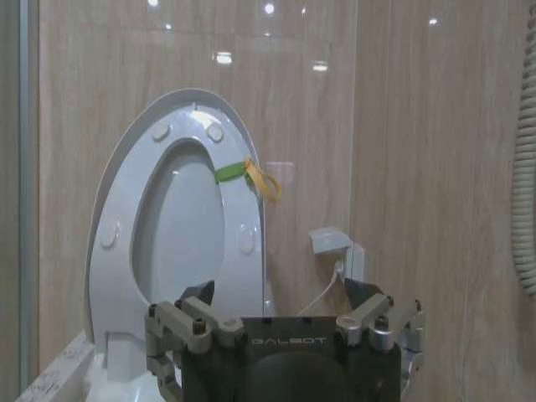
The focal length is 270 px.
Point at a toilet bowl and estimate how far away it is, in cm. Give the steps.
Pixel: (172, 230)
Opposite edges: (88, 244), (263, 244)
Size in pixels = 263 - 88 = 175 px
Real size ~ 37.7 cm
Depth = focal length * real size / size in pixels = 270 * 37.7 / 175 = 58.2 cm
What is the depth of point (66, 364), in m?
0.553
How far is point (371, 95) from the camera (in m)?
0.772
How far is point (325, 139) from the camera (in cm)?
90.8
